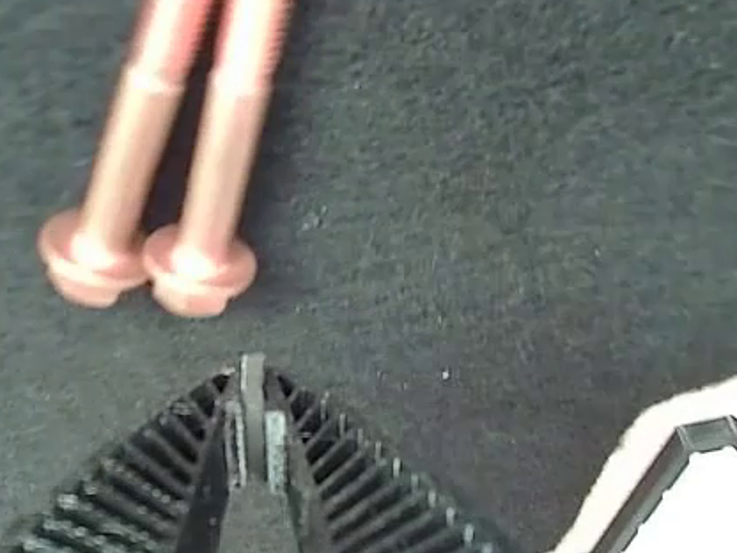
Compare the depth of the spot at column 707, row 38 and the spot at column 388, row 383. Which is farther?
The spot at column 388, row 383.
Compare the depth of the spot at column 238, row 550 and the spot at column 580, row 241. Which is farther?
The spot at column 238, row 550.
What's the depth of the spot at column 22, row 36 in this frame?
12.5 centimetres.
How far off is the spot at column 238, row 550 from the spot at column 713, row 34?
17.2 centimetres.
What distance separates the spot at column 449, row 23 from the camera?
11.9 centimetres.
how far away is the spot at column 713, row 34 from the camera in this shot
11.7 centimetres.
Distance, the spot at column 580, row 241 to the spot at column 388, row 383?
5.2 centimetres.
